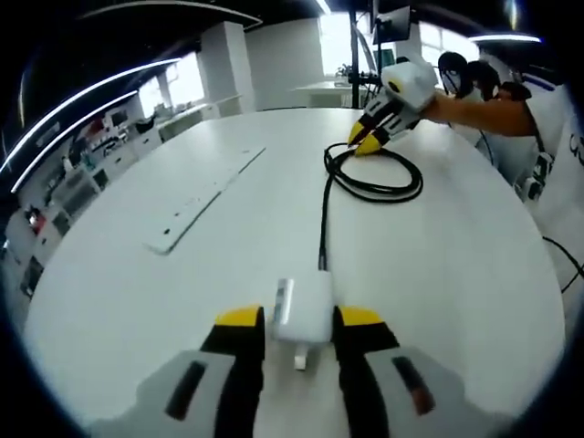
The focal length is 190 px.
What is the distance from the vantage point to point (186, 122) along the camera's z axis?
2394 mm

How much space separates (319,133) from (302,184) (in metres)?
0.233

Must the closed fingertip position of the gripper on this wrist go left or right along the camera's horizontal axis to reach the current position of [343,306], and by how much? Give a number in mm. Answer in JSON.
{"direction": "right", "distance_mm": 39}

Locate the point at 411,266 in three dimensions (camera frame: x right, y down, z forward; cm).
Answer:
(10.5, 4.4, 14.8)

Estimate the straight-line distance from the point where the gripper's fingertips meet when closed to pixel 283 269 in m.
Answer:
0.043

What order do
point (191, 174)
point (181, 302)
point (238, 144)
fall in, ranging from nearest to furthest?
point (181, 302) → point (191, 174) → point (238, 144)

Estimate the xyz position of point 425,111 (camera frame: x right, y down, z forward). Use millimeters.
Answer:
(212, -174, 225)

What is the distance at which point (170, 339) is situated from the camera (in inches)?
4.56

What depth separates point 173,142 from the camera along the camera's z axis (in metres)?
0.675

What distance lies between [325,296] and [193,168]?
1.317ft

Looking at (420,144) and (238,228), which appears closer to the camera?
(238,228)

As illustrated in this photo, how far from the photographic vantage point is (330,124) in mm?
488

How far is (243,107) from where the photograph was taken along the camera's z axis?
3.631 m

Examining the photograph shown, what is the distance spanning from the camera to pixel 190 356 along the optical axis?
52 millimetres

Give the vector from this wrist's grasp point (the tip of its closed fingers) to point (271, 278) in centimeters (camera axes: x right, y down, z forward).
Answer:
(-1.9, 0.1, 3.6)

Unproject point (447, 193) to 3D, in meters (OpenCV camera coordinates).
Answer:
(0.223, -0.036, 0.216)

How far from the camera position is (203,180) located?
319 mm

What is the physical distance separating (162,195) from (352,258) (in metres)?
0.350

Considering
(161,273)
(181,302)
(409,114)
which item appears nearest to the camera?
(181,302)

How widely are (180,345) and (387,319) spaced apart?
169mm

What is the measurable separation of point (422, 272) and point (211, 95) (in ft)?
16.044

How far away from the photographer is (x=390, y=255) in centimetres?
16.1

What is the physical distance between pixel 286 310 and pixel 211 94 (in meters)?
4.869

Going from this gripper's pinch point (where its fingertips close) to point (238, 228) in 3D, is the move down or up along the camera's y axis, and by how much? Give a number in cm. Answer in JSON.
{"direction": "up", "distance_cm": 3.9}

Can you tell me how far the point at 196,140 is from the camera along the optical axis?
582 millimetres

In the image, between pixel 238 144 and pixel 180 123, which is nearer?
pixel 238 144

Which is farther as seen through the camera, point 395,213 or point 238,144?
point 238,144
